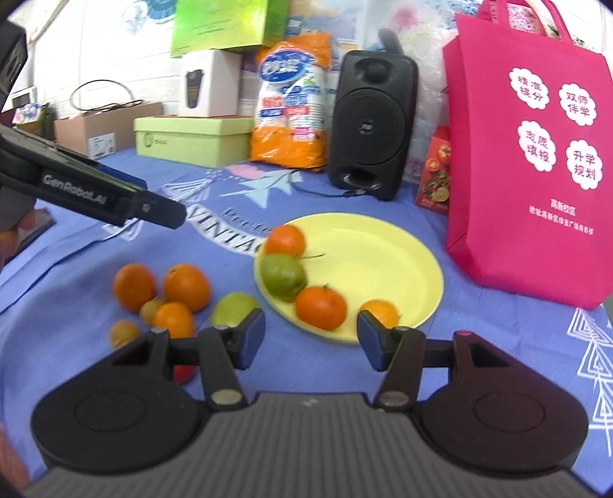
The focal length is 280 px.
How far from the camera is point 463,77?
0.283 metres

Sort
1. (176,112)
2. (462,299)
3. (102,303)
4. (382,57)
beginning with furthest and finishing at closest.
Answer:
(176,112) → (382,57) → (462,299) → (102,303)

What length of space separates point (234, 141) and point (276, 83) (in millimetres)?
134

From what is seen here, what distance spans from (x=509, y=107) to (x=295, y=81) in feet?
1.175

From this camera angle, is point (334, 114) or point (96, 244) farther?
point (334, 114)

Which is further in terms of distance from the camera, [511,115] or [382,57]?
[382,57]

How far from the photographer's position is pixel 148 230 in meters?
0.307

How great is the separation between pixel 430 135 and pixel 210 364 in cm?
52.7

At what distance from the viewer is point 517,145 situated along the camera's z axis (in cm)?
26.2

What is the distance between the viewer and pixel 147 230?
30.9cm

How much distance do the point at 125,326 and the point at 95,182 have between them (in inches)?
4.30

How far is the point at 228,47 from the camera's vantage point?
43.8 centimetres

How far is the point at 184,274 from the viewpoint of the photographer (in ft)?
0.702

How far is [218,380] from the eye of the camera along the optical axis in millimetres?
62

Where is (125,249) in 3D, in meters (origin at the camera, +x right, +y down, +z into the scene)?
(-0.208, 0.005, 0.275)

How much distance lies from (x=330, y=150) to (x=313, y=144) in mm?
56

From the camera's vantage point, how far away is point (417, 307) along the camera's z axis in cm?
24.6

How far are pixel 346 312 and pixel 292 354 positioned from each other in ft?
0.168

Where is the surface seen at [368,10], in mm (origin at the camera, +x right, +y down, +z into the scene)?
(111, -434, 385)

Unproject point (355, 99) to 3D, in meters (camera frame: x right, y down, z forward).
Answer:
(0.069, -0.216, 0.377)

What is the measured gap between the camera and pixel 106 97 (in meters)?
0.744

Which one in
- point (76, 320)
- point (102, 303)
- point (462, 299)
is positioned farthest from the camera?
point (462, 299)

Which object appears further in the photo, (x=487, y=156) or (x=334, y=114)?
(x=334, y=114)
